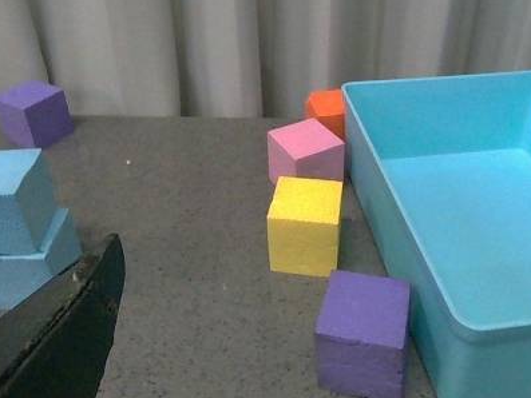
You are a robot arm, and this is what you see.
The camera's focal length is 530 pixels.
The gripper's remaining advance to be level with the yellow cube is twenty-seven centimetres.
